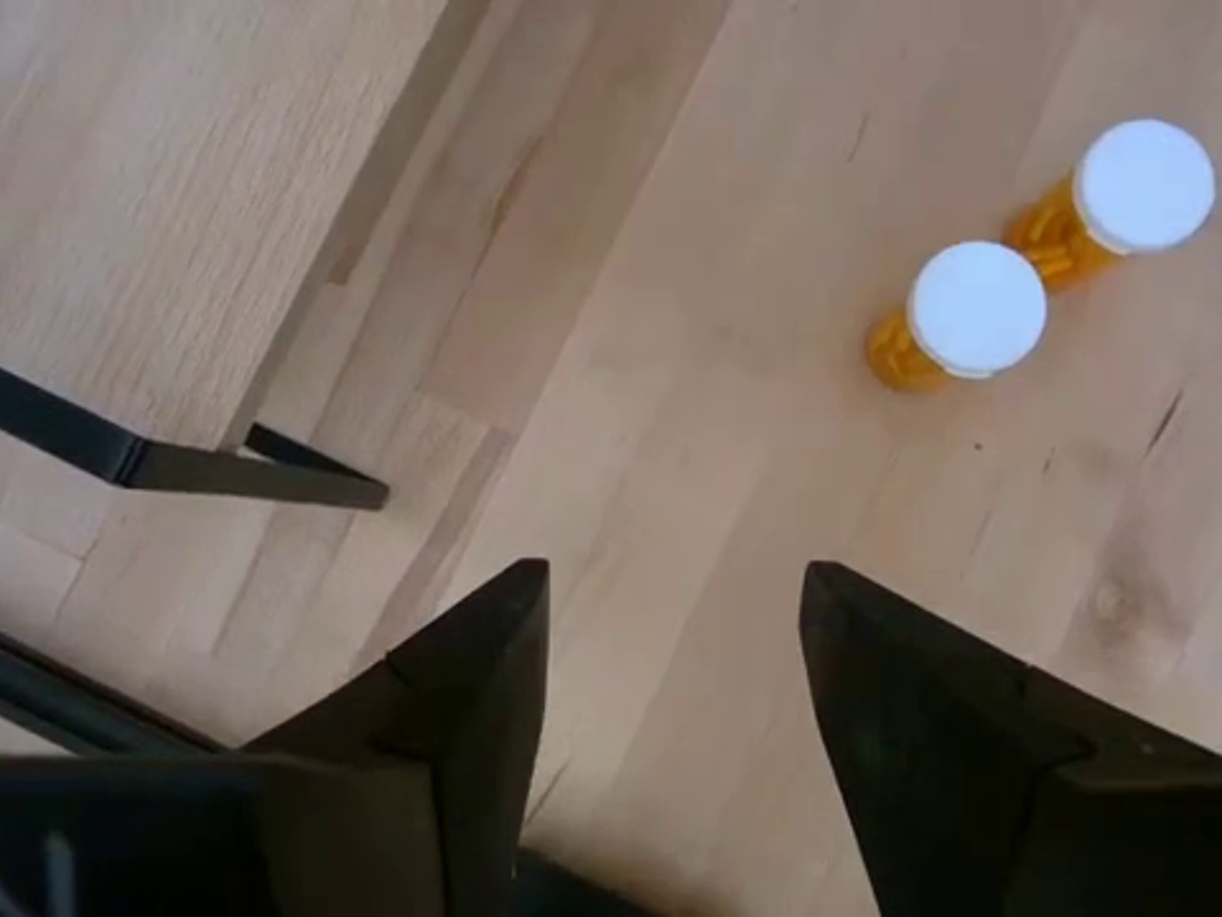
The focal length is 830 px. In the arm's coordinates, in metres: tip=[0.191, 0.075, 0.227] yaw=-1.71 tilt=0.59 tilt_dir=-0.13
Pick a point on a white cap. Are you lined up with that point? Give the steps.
White cap: at (976, 294)
Spot straight below the gripper: (633, 652)
Gap right in the image ≈ 0.112 m
Gap up in the image ≈ 0.112 m
Image right, in the arm's axes = (cos(yaw), sin(yaw)) = (cos(-1.71), sin(-1.71)) = (-0.139, -0.990)
Image up, in the arm's axes = (-sin(yaw), cos(yaw)) = (0.990, -0.139)
Move = gap right × image right + gap up × image up = 0.112 × (-0.139, -0.990) + 0.112 × (0.990, -0.139) = (0.095, -0.126) m
New position = tip + move = (0.191, 0.075) + (0.095, -0.126) = (0.286, -0.051) m
Length of the move = √(0.095² + (-0.126)²) = 0.158 m
Lined up (within 0.02 m)? 0.158 ≥ 0.02, so no
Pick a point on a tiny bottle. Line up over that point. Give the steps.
Tiny bottle: at (1129, 207)
Spot straight below the gripper: (633, 652)
Gap right in the image ≈ 0.166 m
Gap up in the image ≈ 0.142 m
Image right, in the arm's axes = (cos(yaw), sin(yaw)) = (cos(-1.71), sin(-1.71)) = (-0.139, -0.990)
Image up, in the arm's axes = (-sin(yaw), cos(yaw)) = (0.990, -0.139)
Move = gap right × image right + gap up × image up = 0.166 × (-0.139, -0.990) + 0.142 × (0.990, -0.139) = (0.118, -0.184) m
New position = tip + move = (0.191, 0.075) + (0.118, -0.184) = (0.309, -0.109) m
Length of the move = √(0.118² + (-0.184)²) = 0.219 m
Lined up before moving (within 0.02 m)? 0.219 ≥ 0.02, so no
